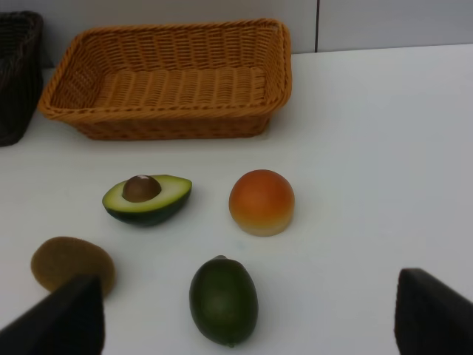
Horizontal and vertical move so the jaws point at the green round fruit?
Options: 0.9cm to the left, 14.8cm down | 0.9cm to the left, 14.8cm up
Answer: 0.9cm to the left, 14.8cm down
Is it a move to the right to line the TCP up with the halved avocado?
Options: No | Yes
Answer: No
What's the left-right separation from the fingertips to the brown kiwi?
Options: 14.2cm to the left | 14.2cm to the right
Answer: 14.2cm to the left
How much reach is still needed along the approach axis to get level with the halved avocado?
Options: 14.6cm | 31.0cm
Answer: 31.0cm
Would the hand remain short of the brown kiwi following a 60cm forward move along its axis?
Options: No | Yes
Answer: No
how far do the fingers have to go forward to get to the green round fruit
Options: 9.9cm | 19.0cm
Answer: 19.0cm
